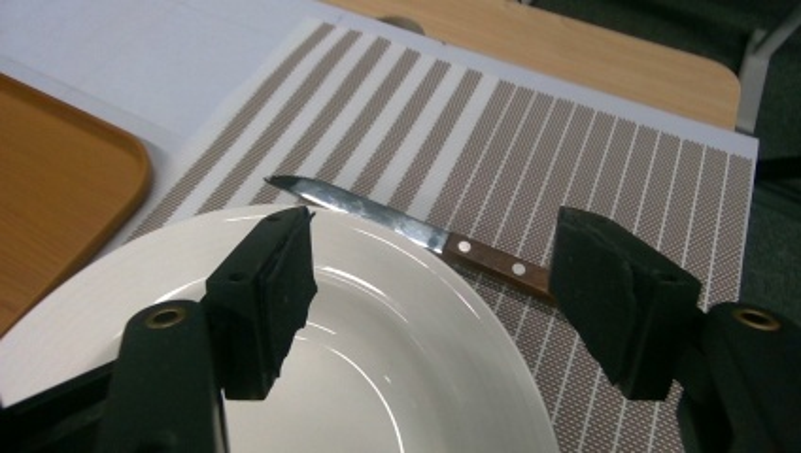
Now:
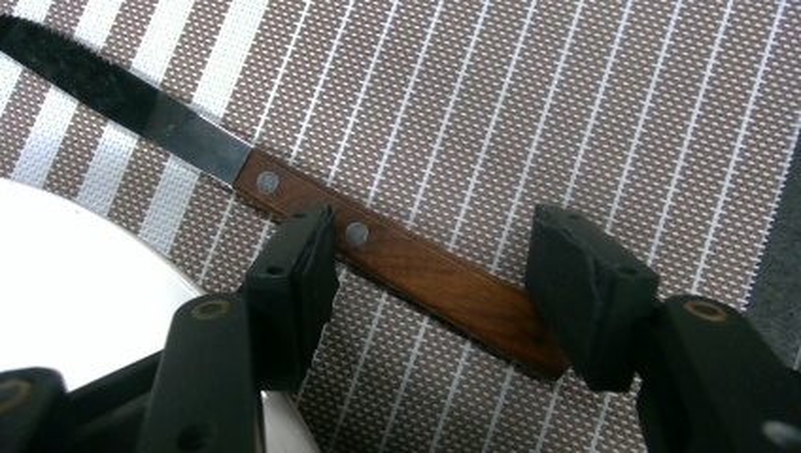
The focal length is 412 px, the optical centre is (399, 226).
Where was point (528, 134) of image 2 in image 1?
hidden
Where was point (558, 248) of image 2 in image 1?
on the gripper
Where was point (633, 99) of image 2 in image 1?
[653, 232]
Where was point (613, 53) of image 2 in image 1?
[639, 209]
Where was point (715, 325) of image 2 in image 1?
on the gripper
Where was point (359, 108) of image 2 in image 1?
[503, 218]
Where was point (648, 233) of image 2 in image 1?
hidden
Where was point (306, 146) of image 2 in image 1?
[474, 233]
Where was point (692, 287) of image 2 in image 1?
hidden
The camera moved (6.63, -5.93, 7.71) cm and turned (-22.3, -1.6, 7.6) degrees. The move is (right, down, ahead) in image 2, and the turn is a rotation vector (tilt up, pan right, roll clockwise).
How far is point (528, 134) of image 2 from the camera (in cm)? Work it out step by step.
In image 1: hidden, so can't triangulate
Estimated depth ≈ 11.7 cm
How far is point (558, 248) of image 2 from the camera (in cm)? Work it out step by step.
In image 1: it moves with the camera, so can't triangulate
Estimated depth ≈ 8.2 cm
